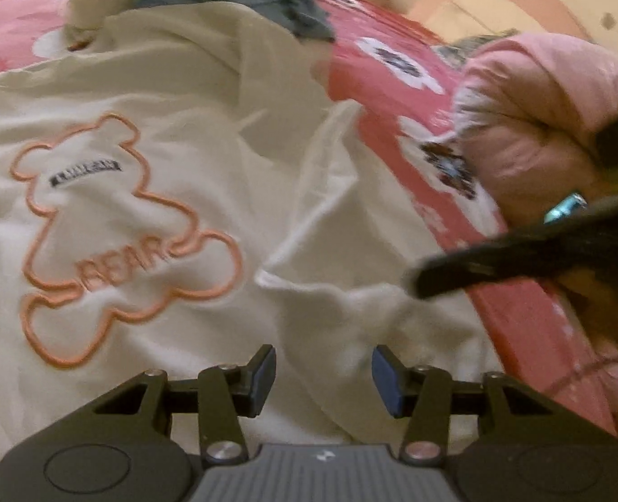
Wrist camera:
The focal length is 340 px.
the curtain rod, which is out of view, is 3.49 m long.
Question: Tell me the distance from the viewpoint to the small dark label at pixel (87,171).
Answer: 0.17 metres

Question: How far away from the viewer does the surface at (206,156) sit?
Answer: 0.22 metres

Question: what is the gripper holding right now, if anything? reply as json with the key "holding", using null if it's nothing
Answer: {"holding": null}

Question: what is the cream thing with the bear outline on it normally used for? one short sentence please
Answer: it's normally worn as clothing.

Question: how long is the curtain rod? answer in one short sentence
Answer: the curtain rod is 3.49 m long.

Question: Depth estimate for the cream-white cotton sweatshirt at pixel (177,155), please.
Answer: 0.21 metres

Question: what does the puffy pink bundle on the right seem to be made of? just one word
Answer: fabric

